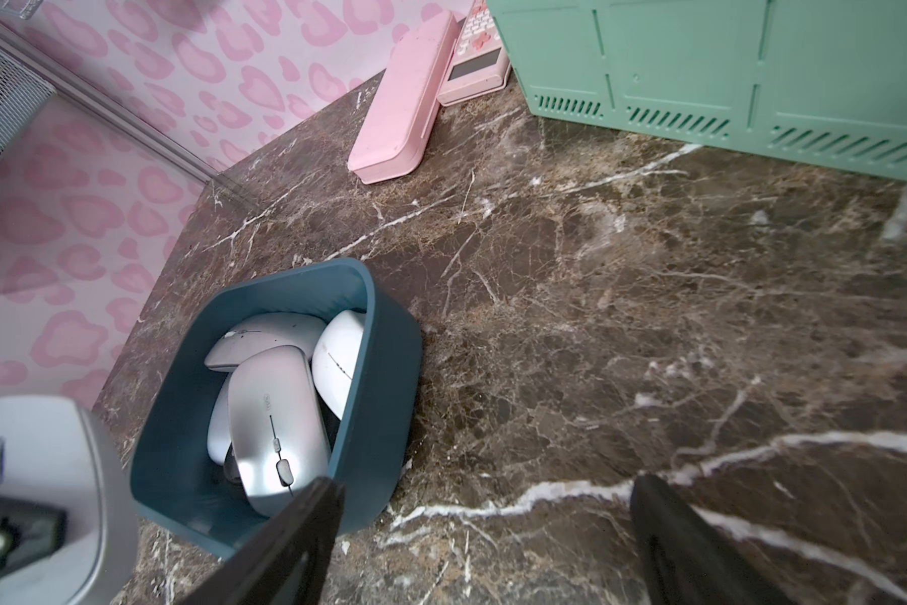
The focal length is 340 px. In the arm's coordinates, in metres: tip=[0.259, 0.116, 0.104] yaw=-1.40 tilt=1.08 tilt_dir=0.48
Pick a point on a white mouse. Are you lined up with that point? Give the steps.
White mouse: at (337, 347)
Going straight down, the gripper lands at: (575, 506)
Error right in the picture ≈ -0.146 m
Error up in the picture ≈ 0.093 m
Picture right, in the arm's axes = (cos(yaw), sin(yaw)) = (cos(-1.40), sin(-1.40)) = (0.170, -0.985)
Picture up, in the arm's axes = (-sin(yaw), cos(yaw)) = (0.985, 0.170)
Move = error right · picture right + error up · picture up = -0.146 · (0.170, -0.985) + 0.093 · (0.985, 0.170) = (0.067, 0.160) m
Goal = tip + move = (0.259, 0.116) + (0.067, 0.160) = (0.326, 0.276) m
Distance to move = √(0.067² + 0.160²) = 0.173 m
Lined up (within 0.02 m)? 0.173 ≥ 0.02, so no
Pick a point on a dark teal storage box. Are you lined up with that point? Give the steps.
Dark teal storage box: at (186, 498)
Going straight down, the gripper lands at: (575, 506)
Error right in the picture ≈ -0.295 m
Error up in the picture ≈ 0.006 m
Picture right, in the arm's axes = (cos(yaw), sin(yaw)) = (cos(-1.40), sin(-1.40)) = (0.170, -0.985)
Picture up, in the arm's axes = (-sin(yaw), cos(yaw)) = (0.985, 0.170)
Move = error right · picture right + error up · picture up = -0.295 · (0.170, -0.985) + 0.006 · (0.985, 0.170) = (-0.044, 0.292) m
Goal = tip + move = (0.259, 0.116) + (-0.044, 0.292) = (0.215, 0.408) m
Distance to move = √((-0.044)² + 0.292²) = 0.295 m
Lined up (within 0.02 m)? 0.295 ≥ 0.02, so no
